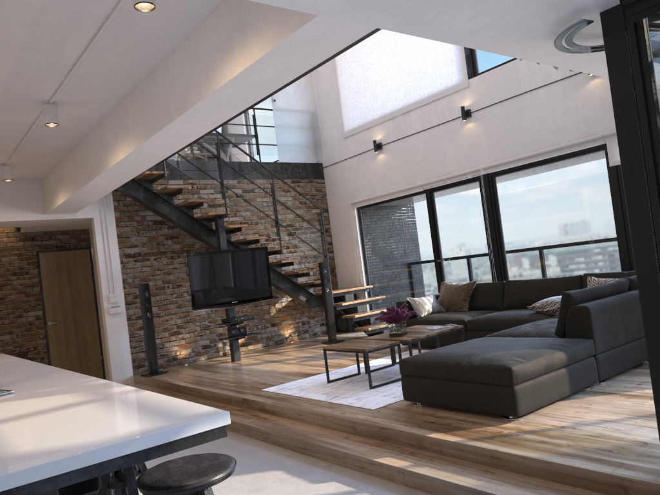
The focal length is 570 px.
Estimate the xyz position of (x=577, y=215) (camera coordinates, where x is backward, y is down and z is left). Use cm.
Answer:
(-652, -46, -282)

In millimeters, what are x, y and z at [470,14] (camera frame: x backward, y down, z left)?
(-2374, -1005, -582)

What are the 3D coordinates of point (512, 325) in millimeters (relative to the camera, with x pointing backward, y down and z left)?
(-5783, 697, -1842)

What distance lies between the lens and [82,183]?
579 centimetres

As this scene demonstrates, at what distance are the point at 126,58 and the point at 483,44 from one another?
242cm

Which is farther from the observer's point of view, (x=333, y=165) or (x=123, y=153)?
(x=333, y=165)

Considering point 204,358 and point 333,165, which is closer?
point 204,358

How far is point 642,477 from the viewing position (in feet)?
8.20

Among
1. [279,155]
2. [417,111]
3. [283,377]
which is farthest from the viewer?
[279,155]

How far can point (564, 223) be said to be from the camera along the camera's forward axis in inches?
261

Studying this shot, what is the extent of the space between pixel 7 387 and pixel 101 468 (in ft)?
5.41

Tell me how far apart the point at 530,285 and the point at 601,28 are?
4.08 m

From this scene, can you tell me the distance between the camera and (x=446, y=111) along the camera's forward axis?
25.5 ft

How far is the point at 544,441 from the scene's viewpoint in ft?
10.2

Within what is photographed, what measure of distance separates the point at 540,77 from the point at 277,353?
16.1ft

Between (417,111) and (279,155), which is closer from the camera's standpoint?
(417,111)

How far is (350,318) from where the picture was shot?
29.3 feet

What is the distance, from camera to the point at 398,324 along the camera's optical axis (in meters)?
5.48

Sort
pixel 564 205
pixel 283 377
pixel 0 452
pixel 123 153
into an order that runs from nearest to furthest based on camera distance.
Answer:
pixel 0 452, pixel 123 153, pixel 283 377, pixel 564 205

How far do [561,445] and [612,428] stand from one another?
377 mm

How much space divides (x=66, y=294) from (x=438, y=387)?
6.95 meters

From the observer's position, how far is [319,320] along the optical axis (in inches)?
380

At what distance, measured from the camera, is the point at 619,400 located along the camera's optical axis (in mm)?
3691
